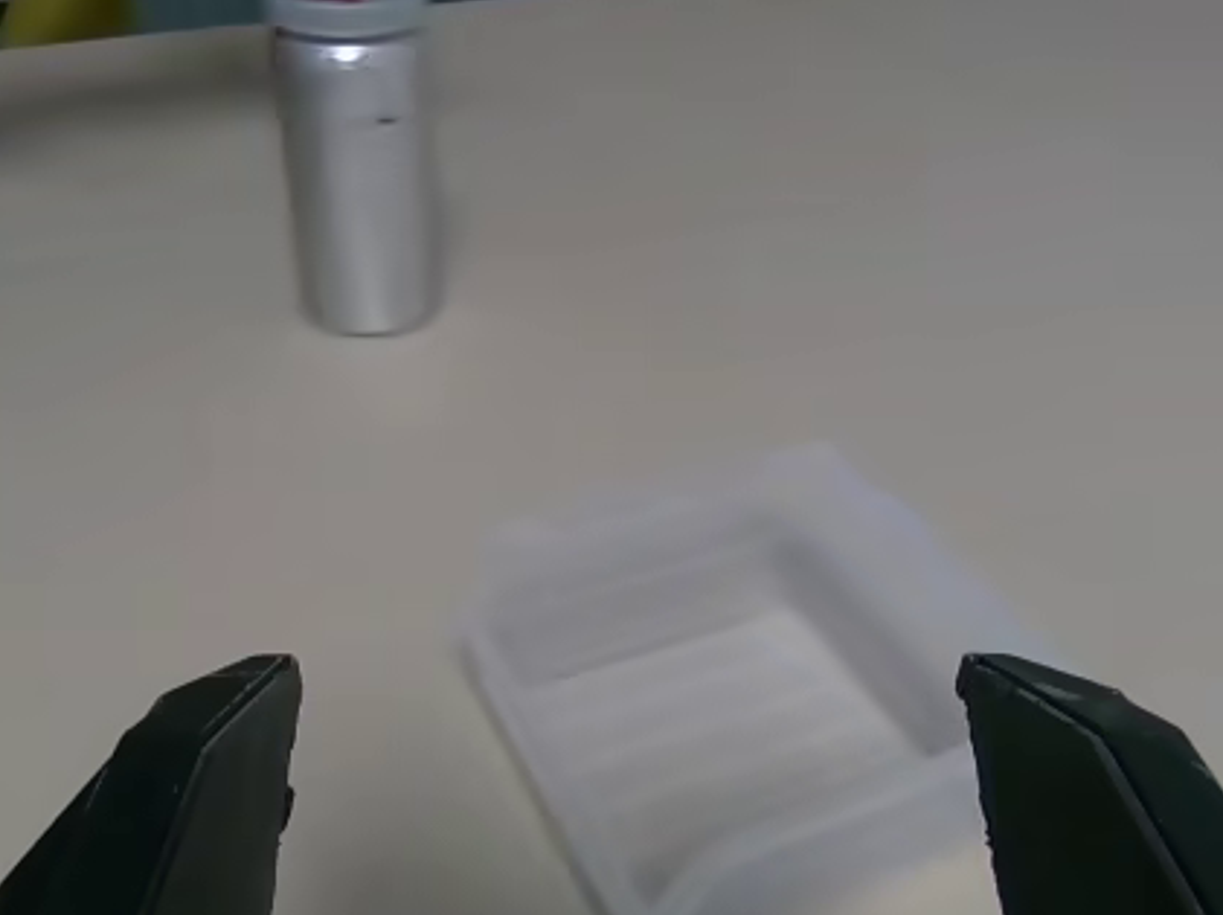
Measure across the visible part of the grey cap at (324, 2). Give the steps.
Physical span ≈ 4.5 cm
Edge pixels: (265, 2), (425, 2)
Apparent span = 425 - 265 = 160 px
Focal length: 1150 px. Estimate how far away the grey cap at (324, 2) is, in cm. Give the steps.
Distance from the camera = focal length · physical span / apparent span = 1150 · 4.5 / 160 = 32.3 cm
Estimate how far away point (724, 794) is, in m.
0.241
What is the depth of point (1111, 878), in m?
0.091
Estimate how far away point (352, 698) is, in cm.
26.0
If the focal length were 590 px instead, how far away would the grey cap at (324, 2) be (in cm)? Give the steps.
Distance from the camera = focal length · physical span / apparent span = 590 · 4.5 / 160 = 16.6 cm
